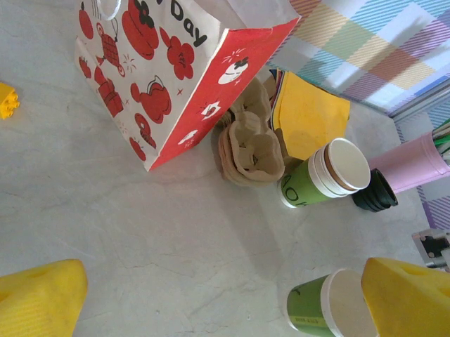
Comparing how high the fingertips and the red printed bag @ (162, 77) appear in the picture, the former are lower.
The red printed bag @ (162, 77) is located 9.5 inches from the end effector's fingertips.
